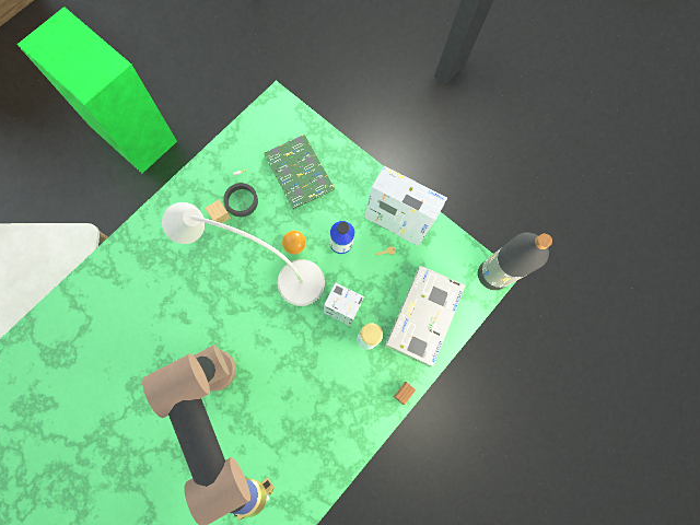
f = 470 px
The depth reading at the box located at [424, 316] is 4.0 ft.
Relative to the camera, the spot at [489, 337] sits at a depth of 7.1 ft.
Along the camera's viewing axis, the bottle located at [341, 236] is 4.0 ft out.
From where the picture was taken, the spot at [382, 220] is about 4.2 ft away.
